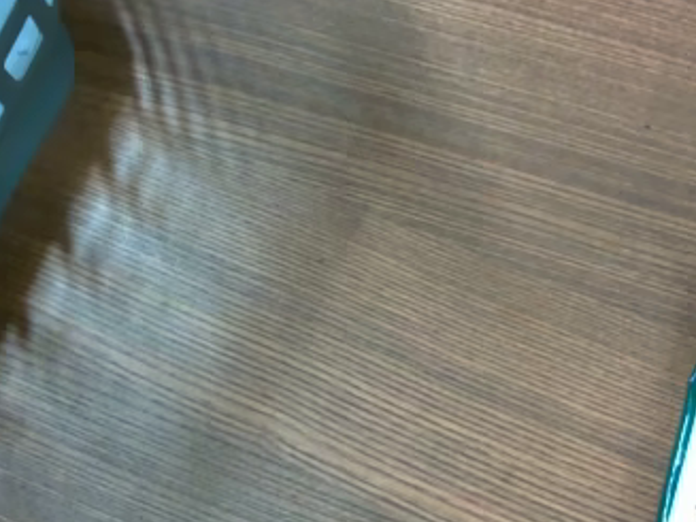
In three-dimensional space, how far apart are the spot at column 120, row 354 and the spot at column 199, row 148?
90 mm

i need the depth for the spot at column 271, row 401
260 mm

How far away from the viewer does the spot at column 482, row 501 sit?
245 mm

Which is the more distant of the spot at column 199, row 148 and the spot at column 488, row 476?
the spot at column 199, row 148

How far does the spot at column 120, row 354 lie from the point of view of this shot?
268 mm

What is the depth value of the spot at column 171, row 107?
294 mm

